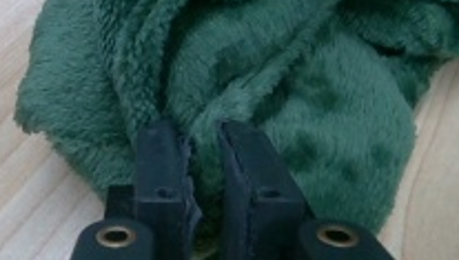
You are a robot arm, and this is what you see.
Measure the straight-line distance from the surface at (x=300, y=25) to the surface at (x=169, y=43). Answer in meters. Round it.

~0.03 m

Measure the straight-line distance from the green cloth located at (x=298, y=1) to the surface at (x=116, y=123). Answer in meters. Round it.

~0.05 m

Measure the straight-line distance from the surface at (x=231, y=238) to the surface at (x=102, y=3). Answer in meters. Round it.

~0.06 m

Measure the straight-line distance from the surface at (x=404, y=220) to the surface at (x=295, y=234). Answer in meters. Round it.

~0.08 m

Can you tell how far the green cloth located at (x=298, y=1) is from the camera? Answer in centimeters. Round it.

It's 11 cm away.

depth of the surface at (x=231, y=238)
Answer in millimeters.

Around 86 mm.

